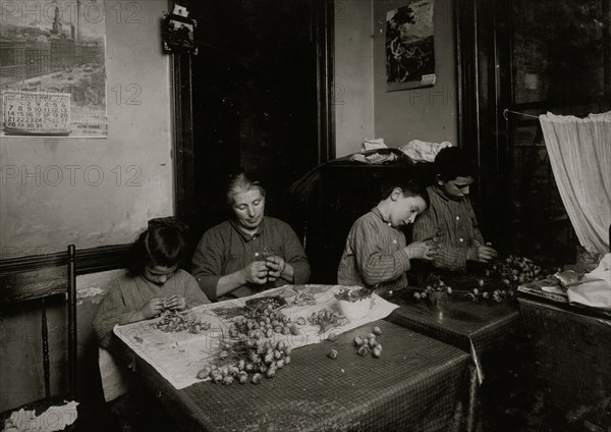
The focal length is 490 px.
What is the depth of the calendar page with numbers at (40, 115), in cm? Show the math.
Edge pixels: (3, 112), (71, 114)
Actual span ≈ 37.7 cm
Apparent span = sqrt((71 - 3)^2 + (114 - 112)^2) = 68 px
Distance = focal length * actual span / apparent span = 490 * 37.7 / 68 = 271.7 cm
